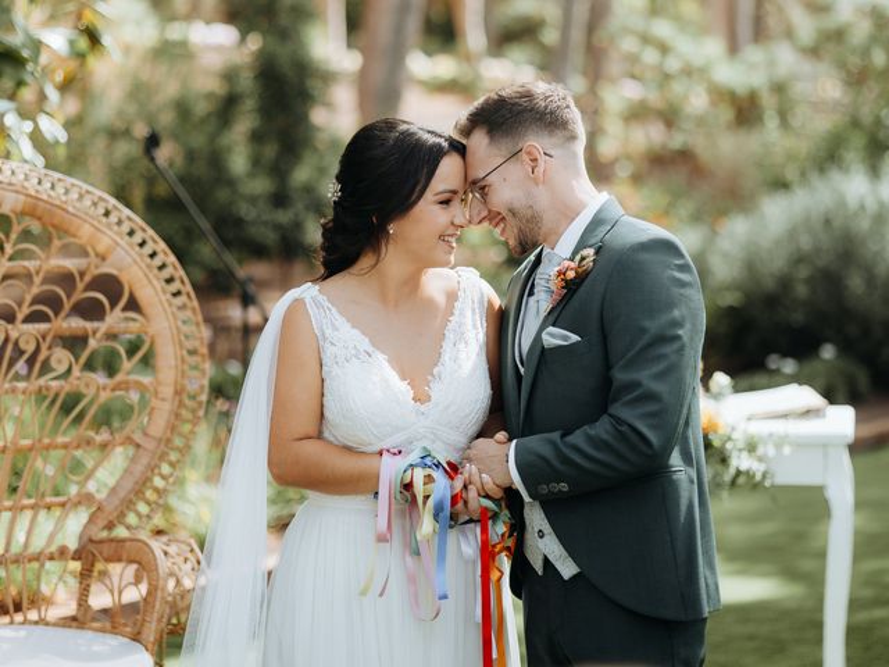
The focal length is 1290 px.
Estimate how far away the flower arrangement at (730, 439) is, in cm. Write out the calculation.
Endpoints: (719, 370), (735, 488)
Actual span ≈ 37.4 cm
Apparent span = √((735 - 719)² + (488 - 370)²) = 119 px
Distance = focal length × actual span / apparent span = 1290 × 37.4 / 119 = 405.4 cm
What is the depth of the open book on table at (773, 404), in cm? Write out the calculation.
Endpoints: (720, 414), (823, 397)
Actual span ≈ 33.6 cm
Apparent span = √((823 - 720)² + (414 - 397)²) = 104 px
Distance = focal length × actual span / apparent span = 1290 × 33.6 / 104 = 416.8 cm
